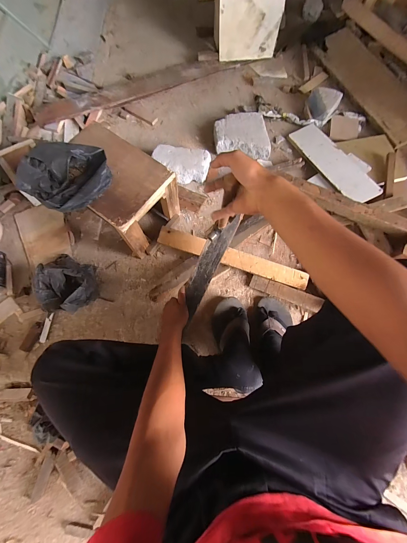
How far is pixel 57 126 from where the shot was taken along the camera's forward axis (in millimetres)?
958

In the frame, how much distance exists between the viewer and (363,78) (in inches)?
40.24

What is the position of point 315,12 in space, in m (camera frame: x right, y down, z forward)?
(0.563, -1.306, 1.184)

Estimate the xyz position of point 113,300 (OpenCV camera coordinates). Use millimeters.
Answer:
(-290, 93, 762)

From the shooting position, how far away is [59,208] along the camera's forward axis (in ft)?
1.949

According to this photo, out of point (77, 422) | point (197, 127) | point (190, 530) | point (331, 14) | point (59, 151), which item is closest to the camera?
point (190, 530)

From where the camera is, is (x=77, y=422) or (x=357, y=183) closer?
(x=77, y=422)

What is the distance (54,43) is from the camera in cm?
111.9

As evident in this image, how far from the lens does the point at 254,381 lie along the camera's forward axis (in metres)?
0.582

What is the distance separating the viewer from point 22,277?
776mm

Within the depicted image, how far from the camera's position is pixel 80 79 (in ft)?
3.451

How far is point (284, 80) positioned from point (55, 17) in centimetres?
119.6

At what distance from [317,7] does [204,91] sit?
774 millimetres

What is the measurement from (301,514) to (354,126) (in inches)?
48.85

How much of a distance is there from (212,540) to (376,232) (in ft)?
2.877

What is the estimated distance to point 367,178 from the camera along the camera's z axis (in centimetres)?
82.9

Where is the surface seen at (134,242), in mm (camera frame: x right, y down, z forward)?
(-204, -85, 695)

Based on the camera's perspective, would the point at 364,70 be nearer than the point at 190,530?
No

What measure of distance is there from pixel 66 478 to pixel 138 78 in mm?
1492

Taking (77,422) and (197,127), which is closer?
(77,422)

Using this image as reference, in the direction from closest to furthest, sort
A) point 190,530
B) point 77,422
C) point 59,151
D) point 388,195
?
1. point 190,530
2. point 77,422
3. point 59,151
4. point 388,195

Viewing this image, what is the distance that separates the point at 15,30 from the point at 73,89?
13.53 inches

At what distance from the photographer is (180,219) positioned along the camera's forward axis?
0.853 meters
